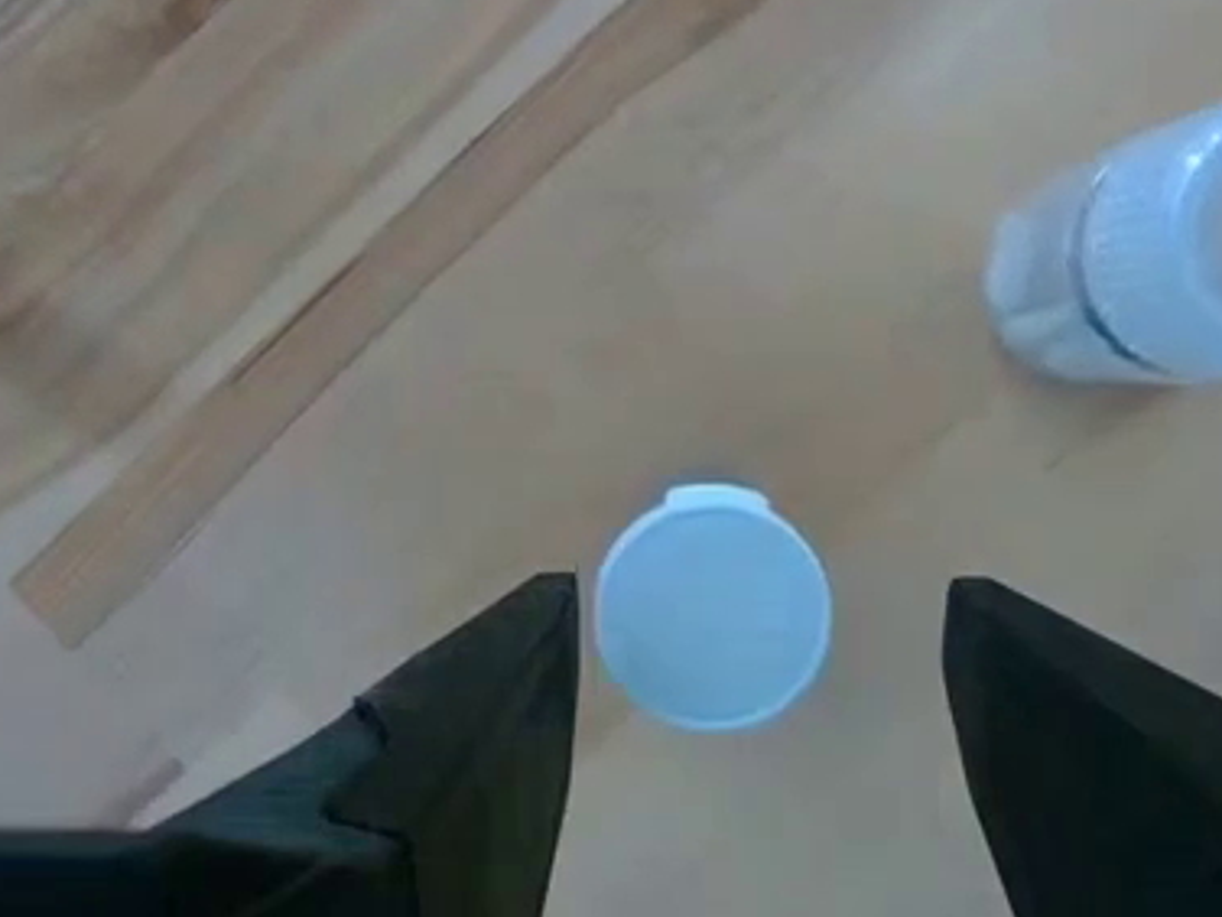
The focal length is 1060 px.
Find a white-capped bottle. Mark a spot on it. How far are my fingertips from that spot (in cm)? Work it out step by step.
Where the fingertips would meet: pixel (784, 629), depth: about 11.0 cm
White-capped bottle: pixel (1210, 258), depth: about 11.7 cm
Ahead = object depth - fingertip depth = 11.7 - 11.0 = 0.7 cm
Right of the fingertips: about 4.8 cm
Down from the fingertips: about -4.0 cm
Total distance = sqrt(ahead^2 + right^2 + down^2) = sqrt(0.7^2 + 4.8^2 + (-4.0)^2) = 6.3 cm
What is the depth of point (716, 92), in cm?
17.7
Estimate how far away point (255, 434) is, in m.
0.183
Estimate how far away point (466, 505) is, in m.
0.184
